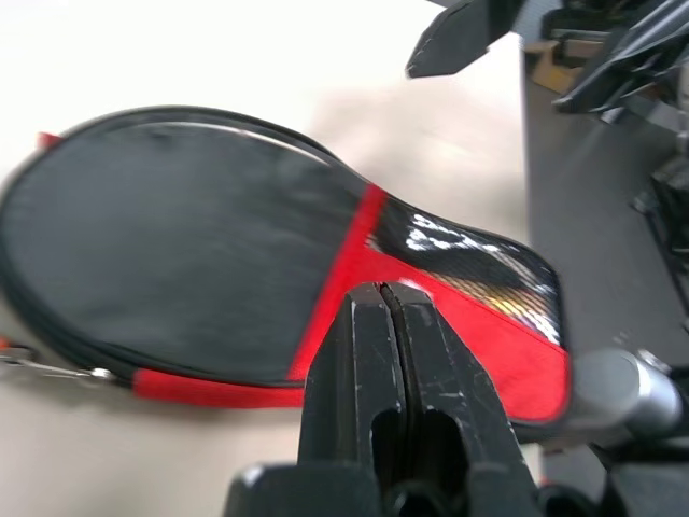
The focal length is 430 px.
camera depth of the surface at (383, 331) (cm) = 7
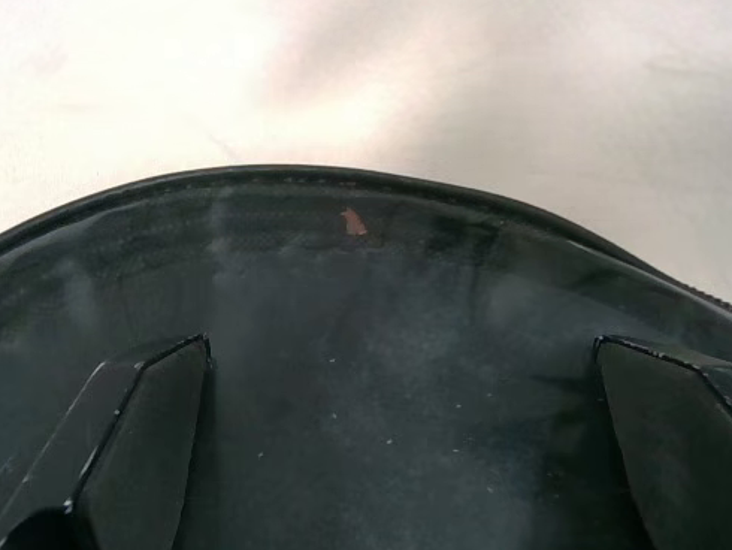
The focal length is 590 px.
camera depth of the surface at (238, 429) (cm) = 10
